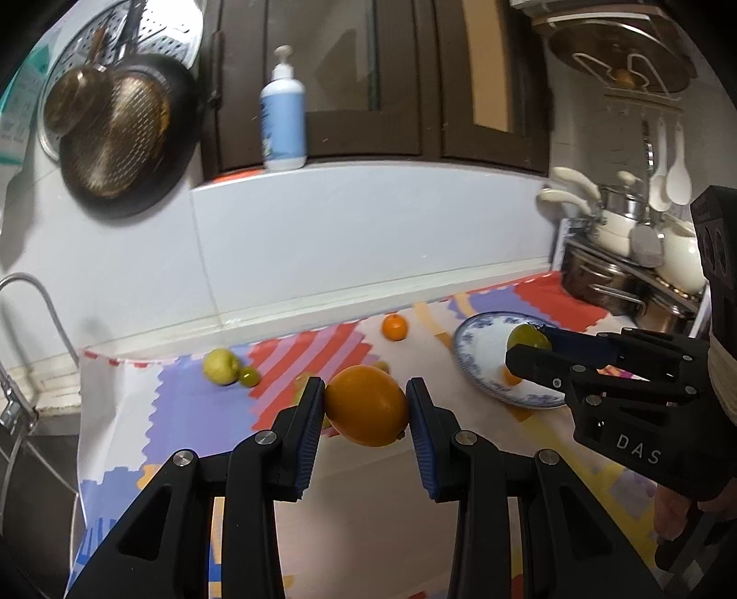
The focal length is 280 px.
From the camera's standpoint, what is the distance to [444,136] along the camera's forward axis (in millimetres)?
433

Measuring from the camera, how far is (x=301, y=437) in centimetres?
7.7

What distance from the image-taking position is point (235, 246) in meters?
0.346

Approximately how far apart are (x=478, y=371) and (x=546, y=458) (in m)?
0.295

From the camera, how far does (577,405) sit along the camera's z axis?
79mm

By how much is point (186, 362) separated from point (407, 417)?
0.389 meters

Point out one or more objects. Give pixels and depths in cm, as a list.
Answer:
- large orange fruit (367, 406): 9.9 cm

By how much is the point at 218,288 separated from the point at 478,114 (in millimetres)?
569

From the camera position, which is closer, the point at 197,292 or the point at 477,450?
the point at 477,450

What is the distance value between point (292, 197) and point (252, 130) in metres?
0.137

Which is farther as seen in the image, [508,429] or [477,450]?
[508,429]

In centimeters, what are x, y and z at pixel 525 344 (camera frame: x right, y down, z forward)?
(9.5, 1.9, 14.8)

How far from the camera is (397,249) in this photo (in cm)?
43.7

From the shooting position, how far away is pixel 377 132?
1.304 ft

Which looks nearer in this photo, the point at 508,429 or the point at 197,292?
the point at 508,429

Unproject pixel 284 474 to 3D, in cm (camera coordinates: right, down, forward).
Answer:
(-2.1, 4.3, 6.4)

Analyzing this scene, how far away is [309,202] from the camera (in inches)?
13.98

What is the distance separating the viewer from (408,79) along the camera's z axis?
360 mm
